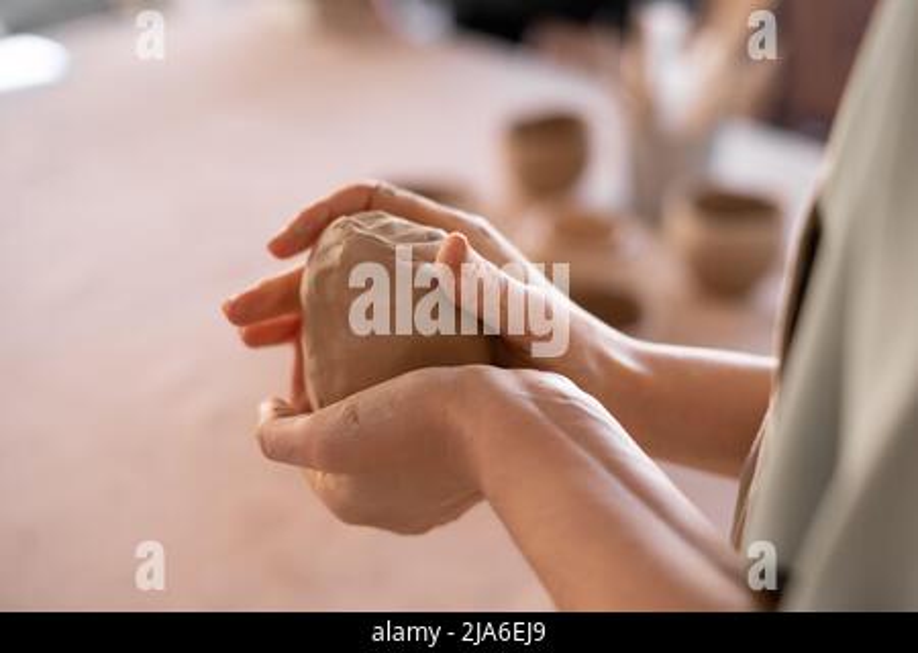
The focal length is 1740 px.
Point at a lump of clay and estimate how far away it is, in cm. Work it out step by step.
Position in the image: (337, 298)
Opposite edges: (366, 213), (374, 384)
Apparent span = sqrt((374 - 366)^2 + (384 - 213)^2) = 171 px
True span: about 8.1 cm
Depth = focal length * true span / apparent span = 1740 * 8.1 / 171 = 82.4 cm
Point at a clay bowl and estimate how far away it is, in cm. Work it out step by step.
Position in the image: (725, 235)
Opposite edges: (670, 201), (770, 266)
Apparent span = sqrt((770 - 670)^2 + (266 - 201)^2) = 119 px
True span: about 10.5 cm
Depth = focal length * true span / apparent span = 1740 * 10.5 / 119 = 153.5 cm
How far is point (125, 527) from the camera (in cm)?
112.3
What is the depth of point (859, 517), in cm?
61.5
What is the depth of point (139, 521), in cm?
112.9
